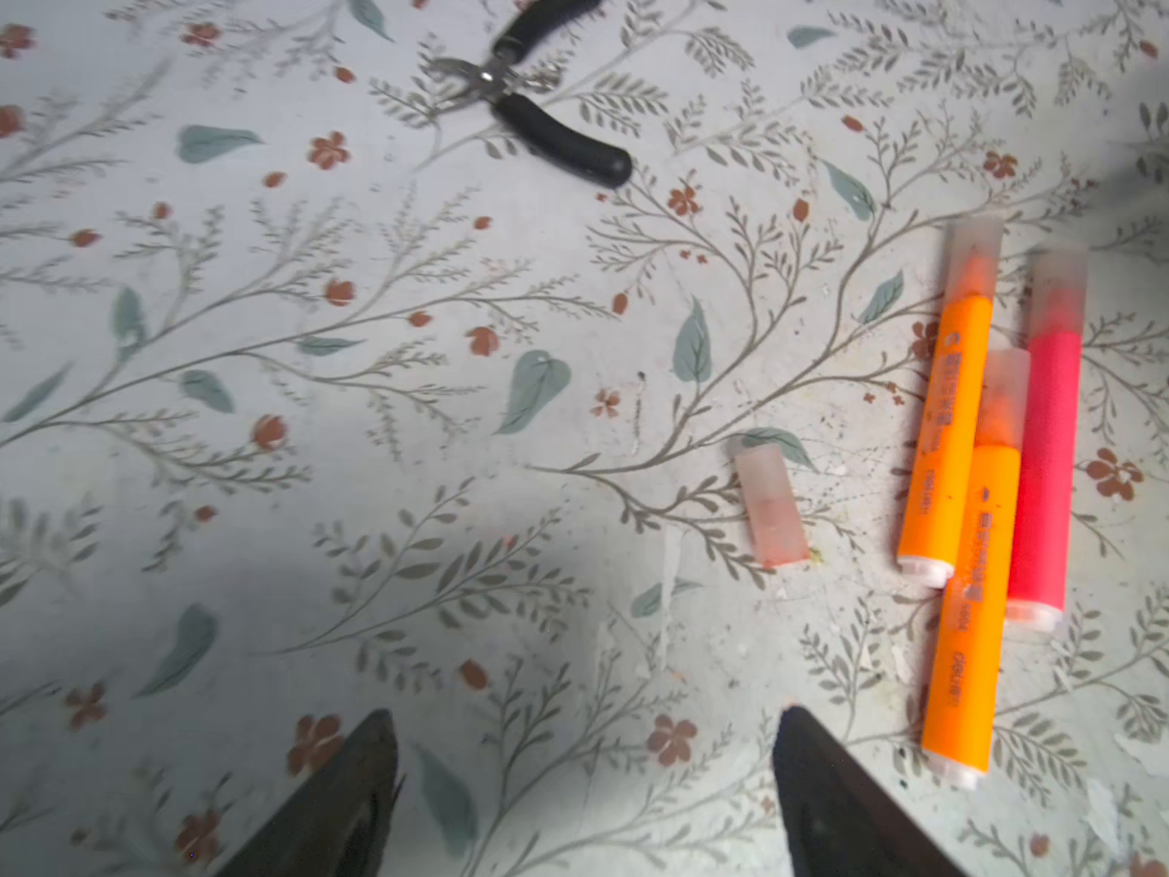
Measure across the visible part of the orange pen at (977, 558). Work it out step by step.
True size ≈ 13.6 cm
Edge pixels: (952, 783), (1002, 350)
Apparent size = √((1002 − 952)² + (783 − 350)²) = 436 px
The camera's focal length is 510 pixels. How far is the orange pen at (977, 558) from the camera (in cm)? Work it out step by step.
Distance = focal length × true size ÷ apparent size = 510 × 13.6 ÷ 436 = 15.9 cm
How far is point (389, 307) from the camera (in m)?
0.185
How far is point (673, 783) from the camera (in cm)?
14.9
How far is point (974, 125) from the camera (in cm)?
21.9
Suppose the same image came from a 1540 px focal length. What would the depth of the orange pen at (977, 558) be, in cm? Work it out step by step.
Distance = focal length × true size ÷ apparent size = 1540 × 13.6 ÷ 436 = 48.0 cm
